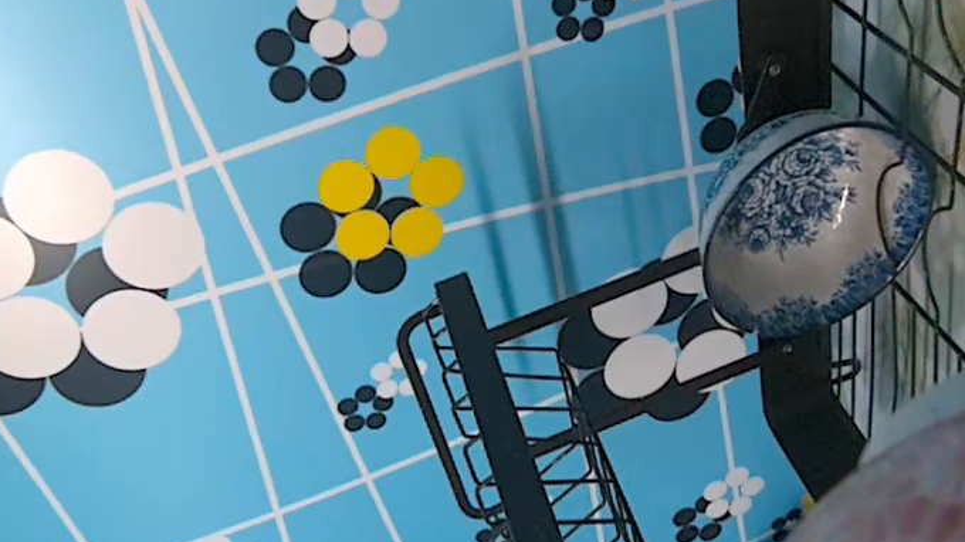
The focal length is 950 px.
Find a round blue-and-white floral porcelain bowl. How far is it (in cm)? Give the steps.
Position in the image: (816, 216)
Opposite edges: (755, 334), (862, 120)
Size in pixels = sqrt((862 - 755)^2 + (334 - 120)^2) = 239 px
True size ≈ 11.3 cm
Distance from the camera = focal length * true size / size in pixels = 950 * 11.3 / 239 = 44.9 cm
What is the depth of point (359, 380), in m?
0.639
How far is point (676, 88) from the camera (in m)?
0.590
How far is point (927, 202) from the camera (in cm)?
44.5
